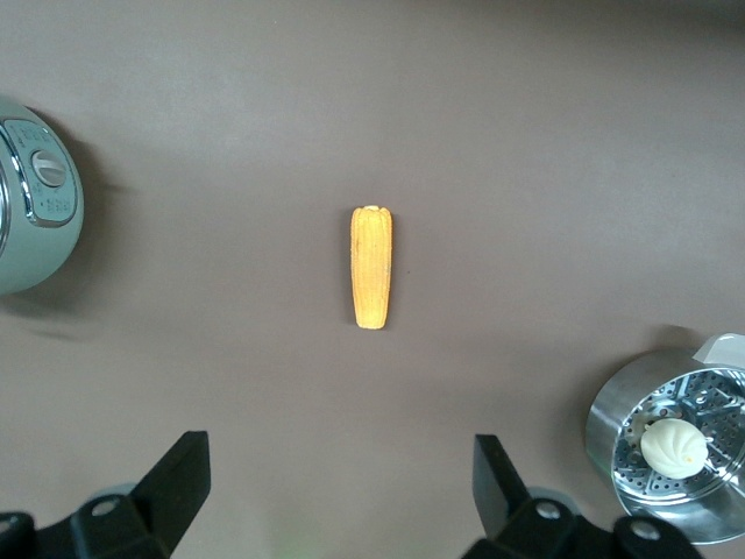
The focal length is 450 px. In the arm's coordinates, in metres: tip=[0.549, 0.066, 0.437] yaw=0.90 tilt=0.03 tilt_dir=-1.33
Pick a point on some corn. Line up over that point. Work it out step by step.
Corn: at (370, 220)
Where the gripper would land: (370, 283)
Offset right in the image ~ 0.002 m
Offset up in the image ~ 0.077 m
Image right, in the arm's axes = (cos(yaw), sin(yaw)) = (cos(0.90), sin(0.90)) = (0.622, 0.783)
Image up, in the arm's axes = (-sin(yaw), cos(yaw)) = (-0.783, 0.622)
Move = offset right * image right + offset up * image up = 0.002 * (0.622, 0.783) + 0.077 * (-0.783, 0.622) = (-0.059, 0.049) m
Goal = tip + move = (0.549, 0.066) + (-0.059, 0.049) = (0.490, 0.115) m
Length of the move = sqrt((-0.059)**2 + 0.049**2) = 0.077 m
Lined up before moving (within 0.02 m)? 0.077 >= 0.02, so no
